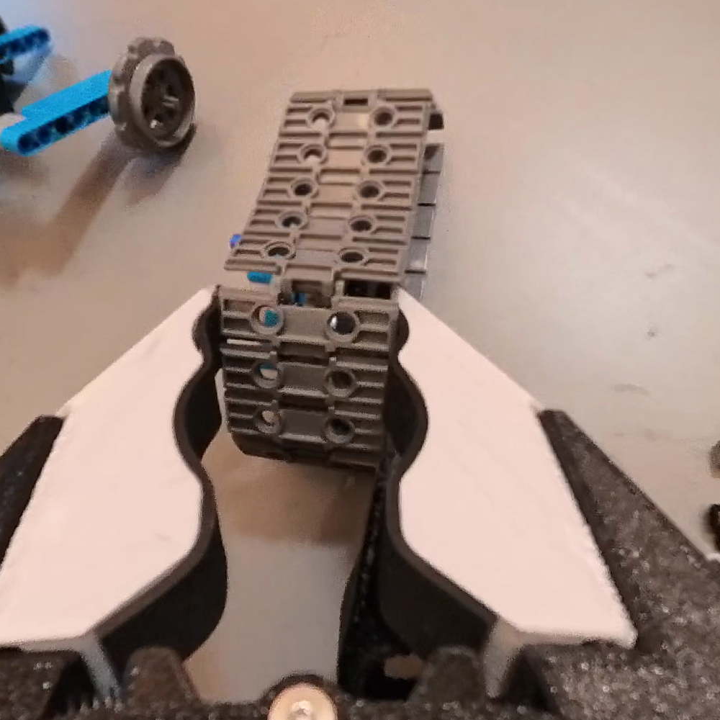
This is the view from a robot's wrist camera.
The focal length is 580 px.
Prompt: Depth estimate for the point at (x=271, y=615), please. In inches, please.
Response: 6.4

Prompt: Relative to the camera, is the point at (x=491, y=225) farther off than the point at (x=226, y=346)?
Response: Yes

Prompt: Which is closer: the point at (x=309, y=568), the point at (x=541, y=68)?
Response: point at (x=309, y=568)

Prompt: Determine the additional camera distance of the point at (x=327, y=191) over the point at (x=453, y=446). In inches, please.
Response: 1.9

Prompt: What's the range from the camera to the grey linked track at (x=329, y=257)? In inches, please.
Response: 4.9

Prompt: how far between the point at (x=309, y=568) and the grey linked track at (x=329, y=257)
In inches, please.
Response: 3.6

